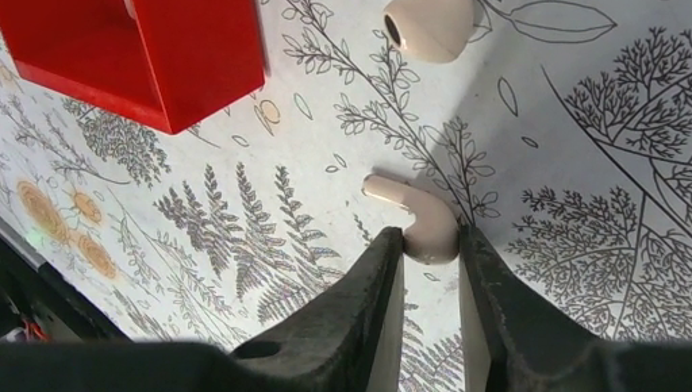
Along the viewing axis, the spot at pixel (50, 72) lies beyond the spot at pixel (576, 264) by 3 centimetres.
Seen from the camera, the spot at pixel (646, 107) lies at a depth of 10 centimetres.
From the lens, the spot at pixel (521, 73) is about 12 centimetres away.
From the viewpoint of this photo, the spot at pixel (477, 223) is 15 centimetres away.
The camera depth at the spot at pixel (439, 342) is 18 centimetres.
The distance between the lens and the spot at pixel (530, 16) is 11 centimetres.
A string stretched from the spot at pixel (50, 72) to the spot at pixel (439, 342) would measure 13 centimetres.
